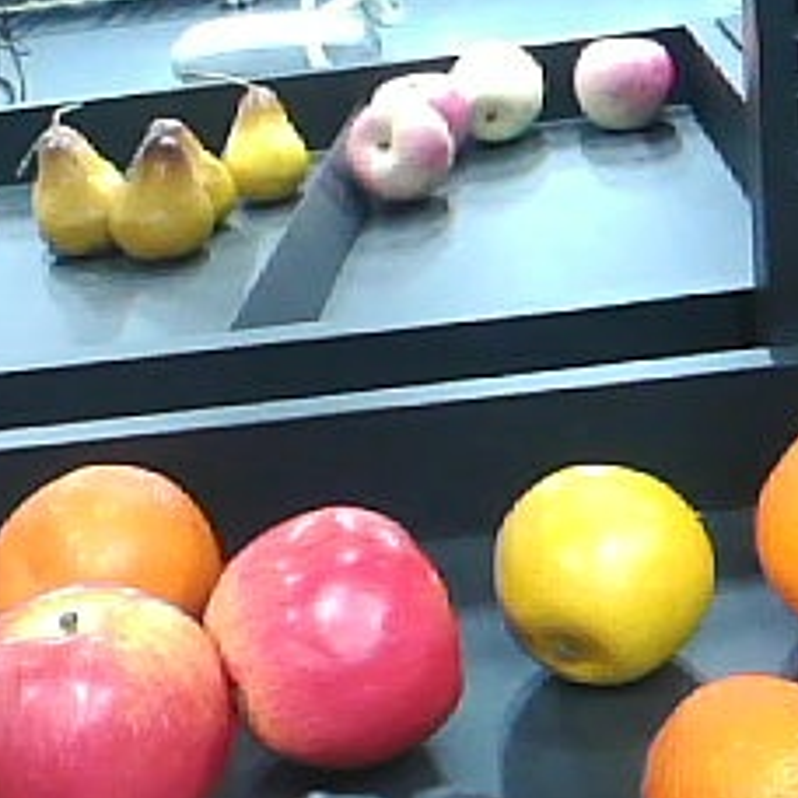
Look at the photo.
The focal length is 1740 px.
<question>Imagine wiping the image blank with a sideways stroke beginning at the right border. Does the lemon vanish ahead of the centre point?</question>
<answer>yes</answer>
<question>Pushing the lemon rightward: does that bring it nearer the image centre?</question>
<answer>no</answer>
